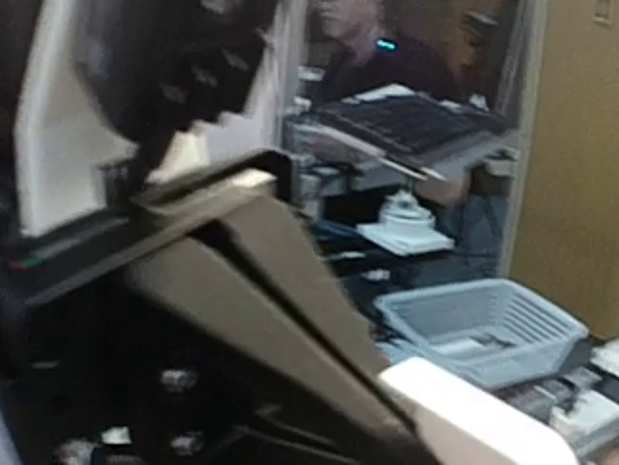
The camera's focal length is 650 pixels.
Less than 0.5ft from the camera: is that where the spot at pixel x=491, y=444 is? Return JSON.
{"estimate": true}

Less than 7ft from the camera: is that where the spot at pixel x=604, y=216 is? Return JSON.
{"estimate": false}

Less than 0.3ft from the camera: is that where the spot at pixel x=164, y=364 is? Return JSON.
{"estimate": false}

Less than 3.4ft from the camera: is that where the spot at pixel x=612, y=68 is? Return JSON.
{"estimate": false}

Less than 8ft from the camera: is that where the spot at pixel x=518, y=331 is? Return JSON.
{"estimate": true}

